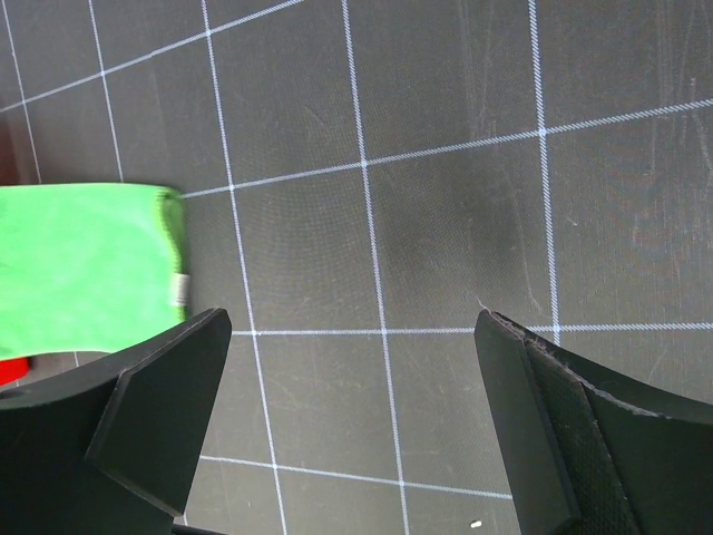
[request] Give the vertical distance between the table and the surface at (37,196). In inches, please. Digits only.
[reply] 0.6
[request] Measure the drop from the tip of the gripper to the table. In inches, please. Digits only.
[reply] 5.1
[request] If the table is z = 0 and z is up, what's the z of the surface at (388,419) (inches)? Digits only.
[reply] 0.0
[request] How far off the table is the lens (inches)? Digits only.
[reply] 10.3
